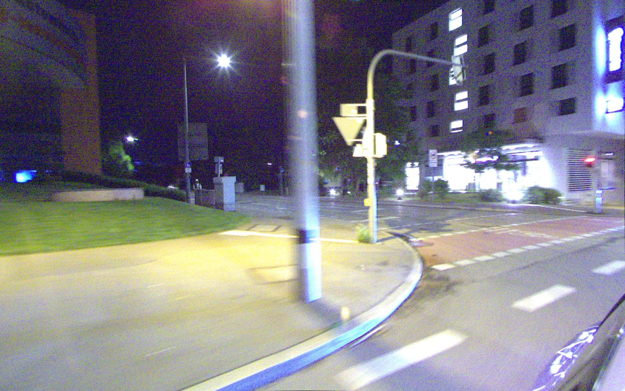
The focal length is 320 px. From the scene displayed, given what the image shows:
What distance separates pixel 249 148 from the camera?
54.7 m

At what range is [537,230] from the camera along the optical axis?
34.8ft

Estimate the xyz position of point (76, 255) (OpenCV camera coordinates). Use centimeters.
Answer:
(-439, 116, 611)

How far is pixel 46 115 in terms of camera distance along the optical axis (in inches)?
1823

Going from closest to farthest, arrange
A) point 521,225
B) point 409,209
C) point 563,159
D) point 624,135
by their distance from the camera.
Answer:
1. point 521,225
2. point 409,209
3. point 563,159
4. point 624,135

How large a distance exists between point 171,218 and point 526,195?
21.6 meters

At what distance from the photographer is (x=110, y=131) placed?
45.4 metres

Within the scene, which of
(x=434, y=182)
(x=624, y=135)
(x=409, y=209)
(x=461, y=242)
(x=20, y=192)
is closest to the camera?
(x=461, y=242)

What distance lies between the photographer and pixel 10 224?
7.92 meters

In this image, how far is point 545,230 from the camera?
1068cm

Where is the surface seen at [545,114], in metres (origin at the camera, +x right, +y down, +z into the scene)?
(20.21, -6.30, 27.50)

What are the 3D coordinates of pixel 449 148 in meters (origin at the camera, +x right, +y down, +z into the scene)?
(14.13, -4.22, 32.49)

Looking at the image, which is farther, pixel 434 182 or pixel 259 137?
pixel 259 137

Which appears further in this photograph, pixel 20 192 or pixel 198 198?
pixel 198 198

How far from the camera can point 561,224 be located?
39.1 feet

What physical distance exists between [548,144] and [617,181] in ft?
38.0

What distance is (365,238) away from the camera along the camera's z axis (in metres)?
8.74

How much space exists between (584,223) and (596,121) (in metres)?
18.2

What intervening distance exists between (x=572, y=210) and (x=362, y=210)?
1101 cm

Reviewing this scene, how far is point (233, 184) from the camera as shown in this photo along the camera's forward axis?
59.9ft

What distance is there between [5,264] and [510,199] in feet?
80.3

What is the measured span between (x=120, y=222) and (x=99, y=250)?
2.38m

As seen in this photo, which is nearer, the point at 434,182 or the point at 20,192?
the point at 20,192
